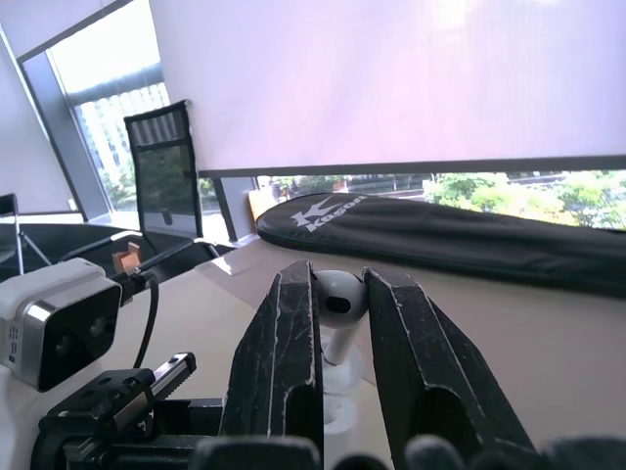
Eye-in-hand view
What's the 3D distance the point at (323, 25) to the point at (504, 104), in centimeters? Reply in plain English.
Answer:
The direct distance between the point at (323, 25) and the point at (504, 104) works out to 44.8 centimeters.
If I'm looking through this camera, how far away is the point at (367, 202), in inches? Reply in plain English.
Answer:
Along the camera's viewing axis, the point at (367, 202) is 26.8 inches out.
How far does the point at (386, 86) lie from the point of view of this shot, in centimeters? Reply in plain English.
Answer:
Measured from the camera, the point at (386, 86) is 85.2 centimeters away.
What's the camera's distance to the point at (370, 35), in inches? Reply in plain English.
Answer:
Along the camera's viewing axis, the point at (370, 35) is 32.5 inches out.
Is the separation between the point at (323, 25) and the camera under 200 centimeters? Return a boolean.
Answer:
true
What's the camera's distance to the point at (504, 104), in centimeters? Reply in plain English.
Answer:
From the lens, the point at (504, 104) is about 71.0 centimeters away.
